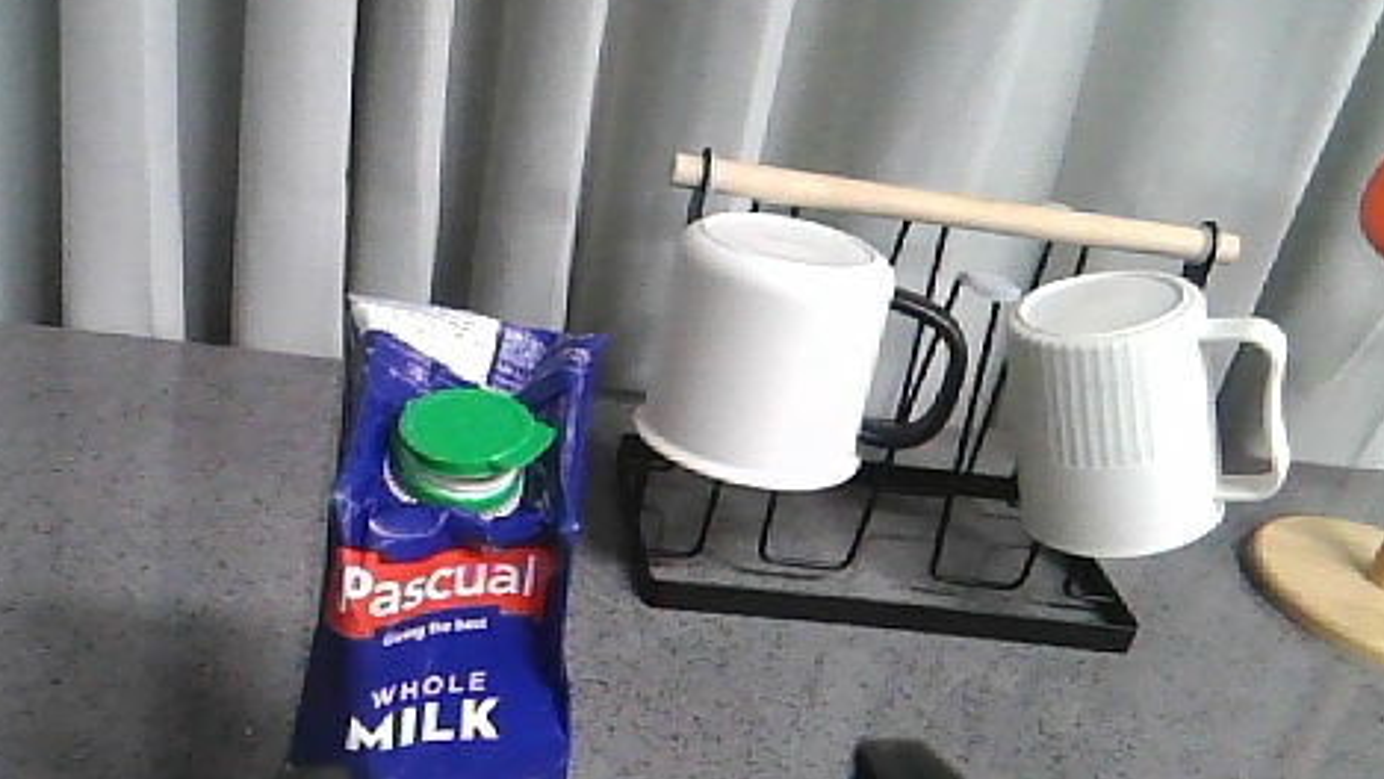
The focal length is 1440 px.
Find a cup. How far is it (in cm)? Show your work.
Location: (1108, 382)
Edges: (1149, 272), (1149, 553)
Span in pixels = 553 - 272 = 281 px
Real span ≈ 11.6 cm
Distance = focal length * real span / span in pixels = 1440 * 11.6 / 281 = 59.4 cm
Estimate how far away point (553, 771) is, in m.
0.350
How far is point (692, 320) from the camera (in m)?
0.565
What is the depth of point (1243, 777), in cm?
59.0
